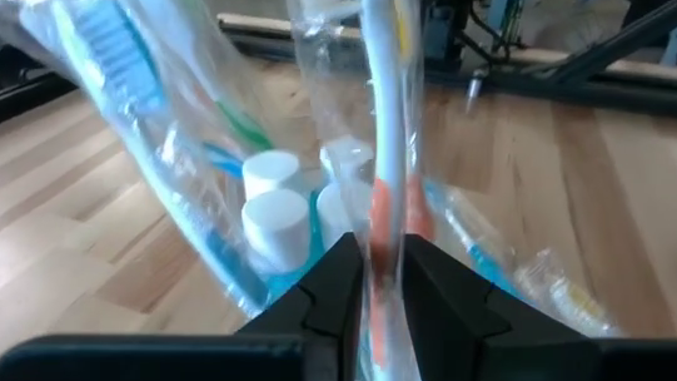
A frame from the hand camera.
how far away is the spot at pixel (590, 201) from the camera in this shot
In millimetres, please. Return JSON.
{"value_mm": 296}
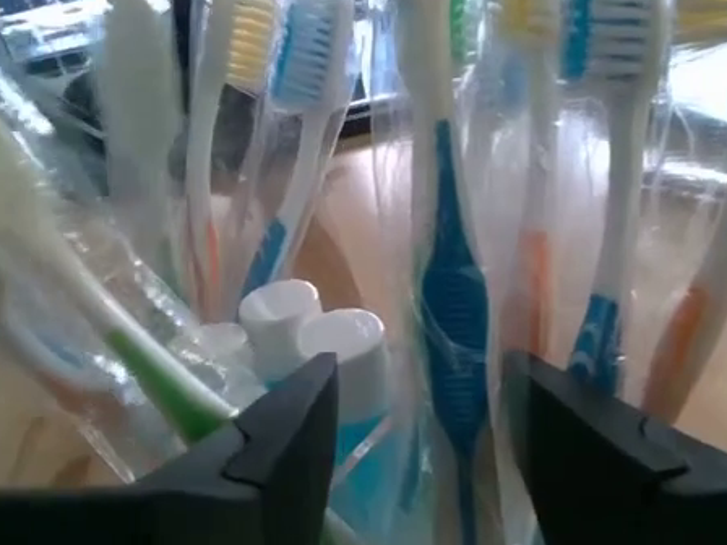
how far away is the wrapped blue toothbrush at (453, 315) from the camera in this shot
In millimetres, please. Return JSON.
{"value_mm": 95}
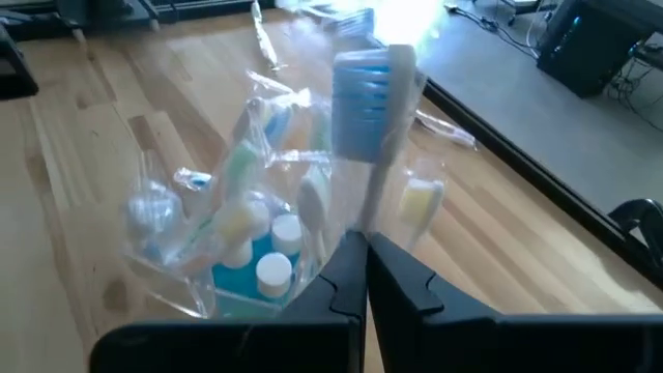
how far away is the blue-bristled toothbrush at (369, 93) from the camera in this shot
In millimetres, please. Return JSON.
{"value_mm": 102}
